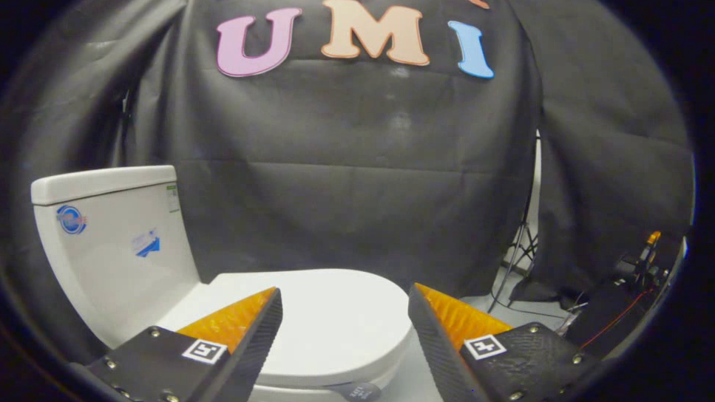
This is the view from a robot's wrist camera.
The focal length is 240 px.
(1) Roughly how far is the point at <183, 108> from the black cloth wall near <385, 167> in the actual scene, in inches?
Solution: 27.7
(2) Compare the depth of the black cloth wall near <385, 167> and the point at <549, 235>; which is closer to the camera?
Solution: black cloth wall near <385, 167>
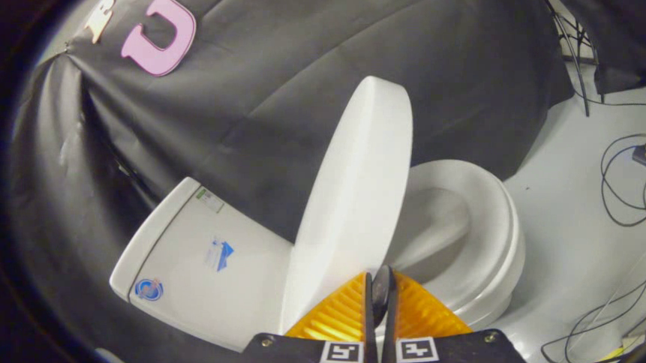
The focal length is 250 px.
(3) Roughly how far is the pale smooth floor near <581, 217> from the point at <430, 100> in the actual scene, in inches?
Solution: 20.5
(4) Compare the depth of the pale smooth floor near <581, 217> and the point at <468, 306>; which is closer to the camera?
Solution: point at <468, 306>
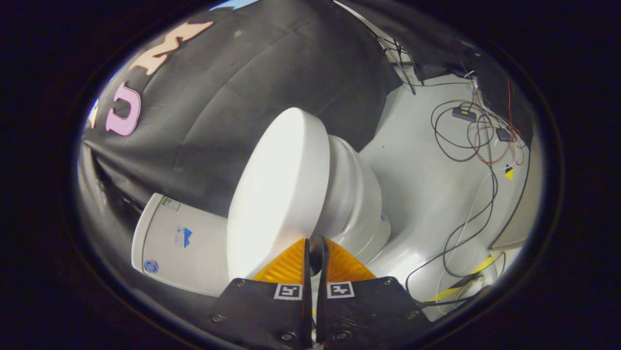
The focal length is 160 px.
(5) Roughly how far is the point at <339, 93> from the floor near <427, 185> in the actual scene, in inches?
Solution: 19.7
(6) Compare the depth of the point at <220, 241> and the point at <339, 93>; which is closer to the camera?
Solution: point at <220, 241>
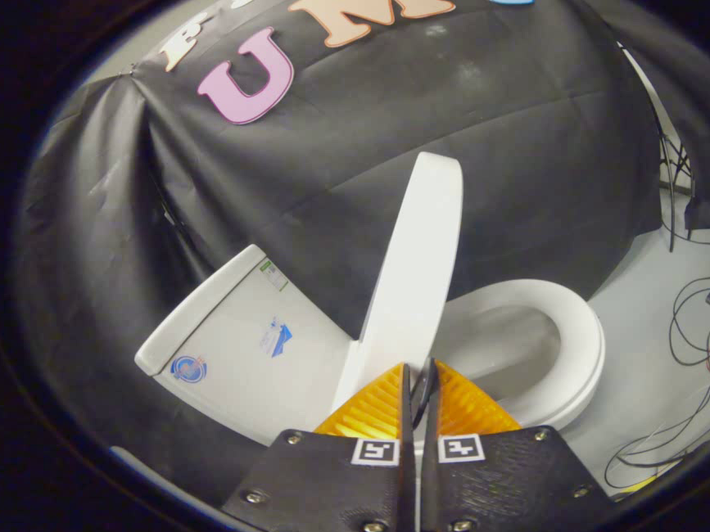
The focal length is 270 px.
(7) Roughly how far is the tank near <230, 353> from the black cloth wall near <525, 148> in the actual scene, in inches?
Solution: 28.2
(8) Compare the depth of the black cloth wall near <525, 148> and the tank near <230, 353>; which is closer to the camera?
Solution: tank
